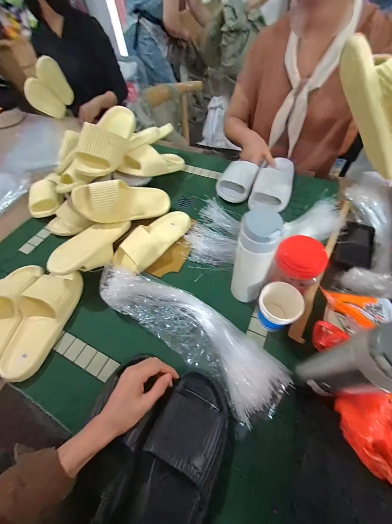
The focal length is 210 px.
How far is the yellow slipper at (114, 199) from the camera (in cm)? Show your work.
Edges: (73, 207), (167, 194)
Real size across the view ~ 26.1 cm
Size in pixels = sqrt((167 - 73)**2 + (207 - 194)**2) = 95 px
Distance from the camera = focal length * real size / size in pixels = 210 * 26.1 / 95 = 57.7 cm
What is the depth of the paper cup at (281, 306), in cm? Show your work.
Edges: (276, 281), (276, 330)
Real size across the view ~ 9.5 cm
Size in pixels = 330 - 281 = 49 px
Distance from the camera = focal length * real size / size in pixels = 210 * 9.5 / 49 = 40.7 cm
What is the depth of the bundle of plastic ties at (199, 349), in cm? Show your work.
Edges: (109, 266), (273, 412)
Real size across the view ~ 43.4 cm
Size in pixels = sqrt((273 - 109)**2 + (412 - 266)**2) = 220 px
Distance from the camera = focal length * real size / size in pixels = 210 * 43.4 / 220 = 41.4 cm
